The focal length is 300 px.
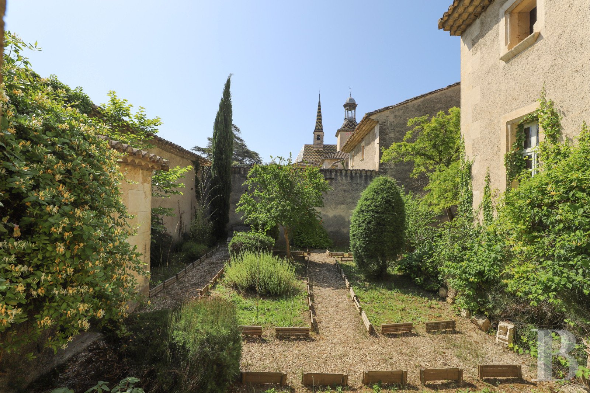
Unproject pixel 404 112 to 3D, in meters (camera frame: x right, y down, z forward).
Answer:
(5.18, -3.96, 14.23)

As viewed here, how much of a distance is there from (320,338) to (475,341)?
263cm

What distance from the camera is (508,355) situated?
4.67m

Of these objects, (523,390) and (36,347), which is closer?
(36,347)

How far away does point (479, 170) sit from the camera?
270 inches

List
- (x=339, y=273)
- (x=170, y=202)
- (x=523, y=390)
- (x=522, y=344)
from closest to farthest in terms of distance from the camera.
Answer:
(x=523, y=390)
(x=522, y=344)
(x=339, y=273)
(x=170, y=202)

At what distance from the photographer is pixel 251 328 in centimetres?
514

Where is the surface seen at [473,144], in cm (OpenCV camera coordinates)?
(419, -122, 709)

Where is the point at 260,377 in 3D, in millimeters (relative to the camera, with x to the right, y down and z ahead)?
(-445, 2317, 3854)

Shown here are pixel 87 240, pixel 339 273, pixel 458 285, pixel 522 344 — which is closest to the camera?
pixel 87 240

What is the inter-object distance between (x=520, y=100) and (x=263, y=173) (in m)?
7.42

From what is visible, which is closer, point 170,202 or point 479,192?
point 479,192

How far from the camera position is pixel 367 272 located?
29.4 feet

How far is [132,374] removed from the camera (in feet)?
9.55

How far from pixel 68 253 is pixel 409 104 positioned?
14.7 meters

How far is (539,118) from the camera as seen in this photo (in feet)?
17.2

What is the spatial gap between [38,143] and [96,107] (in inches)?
255

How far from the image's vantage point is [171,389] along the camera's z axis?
297 centimetres

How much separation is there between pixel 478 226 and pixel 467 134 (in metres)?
2.34

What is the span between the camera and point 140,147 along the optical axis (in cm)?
772

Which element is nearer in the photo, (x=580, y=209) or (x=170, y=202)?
(x=580, y=209)

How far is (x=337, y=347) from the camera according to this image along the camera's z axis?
494 centimetres

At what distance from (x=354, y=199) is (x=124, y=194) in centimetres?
1136
